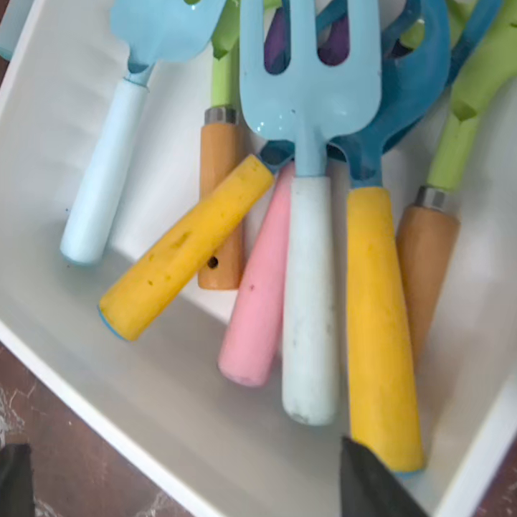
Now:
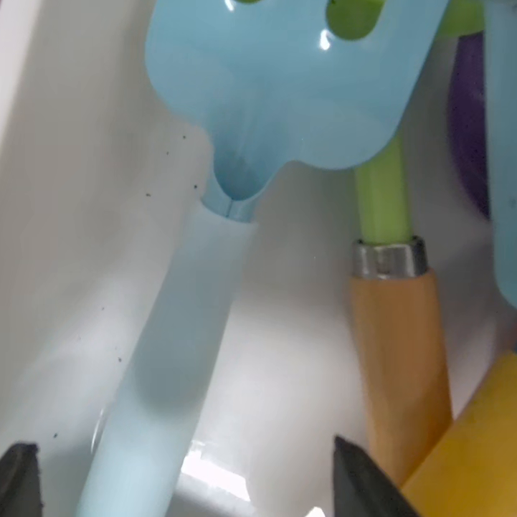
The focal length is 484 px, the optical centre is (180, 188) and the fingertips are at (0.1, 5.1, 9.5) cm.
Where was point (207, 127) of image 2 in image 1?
[129, 46]
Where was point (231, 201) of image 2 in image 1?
[131, 75]
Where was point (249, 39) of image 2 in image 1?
[150, 7]
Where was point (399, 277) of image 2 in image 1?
[217, 123]
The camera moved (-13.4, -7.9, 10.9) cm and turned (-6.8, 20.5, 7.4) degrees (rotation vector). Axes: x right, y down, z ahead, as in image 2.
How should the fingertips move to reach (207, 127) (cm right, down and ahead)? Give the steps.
Match in image 1: (129, 46)
Lens distortion: small
Corrected for the turn = (129, 46) rotated by (6.8, -20.5, -7.4) degrees = (-95, -20)
Shift in x = -95 - 207 = -302 px
Pixels from centre = -95 - 180 = -275 px
Depth = (focal length × move right - pixels from centre × move ahead) / shift = (484 × (-13.4) - (-275) × 10.9) / (-302) = (-6485.6 - (-2997.5)) / (-302) = -3488.1 / (-302) = 11.5 cm
Right of the camera = (x - centre x) × depth / focal length = (207 - 180) × 11.5 / 484 = 0.6 cm
Down from the camera = (y - centre y) × depth / focal length = (127 - 188) × 11.5 / 484 = -1.4 cm
From the fingertips = (right, down, depth) - fingertips = (0.6, -1.4, 11.5) - (0.1, 5.1, 9.5) = (0.5, -6.5, 2.0) cm
Would the fingertips close on that exact spot? no
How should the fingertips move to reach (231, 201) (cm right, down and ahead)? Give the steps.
Match in image 1: (131, 75)
Lens distortion: small
Corrected for the turn = (131, 75) rotated by (6.8, -20.5, -7.4) degrees = (-86, 15)
Shift in x = -86 - 231 = -317 px
Pixels from centre = -86 - 180 = -266 px
Depth = (focal length × move right - pixels from centre × move ahead) / shift = (484 × (-13.4) - (-266) × 10.9) / (-317) = (-6485.6 - (-2899.4)) / (-317) = -3586.2 / (-317) = 11.3 cm
Right of the camera = (x - centre x) × depth / focal length = (231 - 180) × 11.3 / 484 = 1.2 cm
Down from the camera = (y - centre y) × depth / focal length = (201 - 188) × 11.3 / 484 = 0.3 cm
From the fingertips = (right, down, depth) - fingertips = (1.2, 0.3, 11.3) - (0.1, 5.1, 9.5) = (1.1, -4.8, 1.8) cm
Would the fingertips close on that exact spot? no
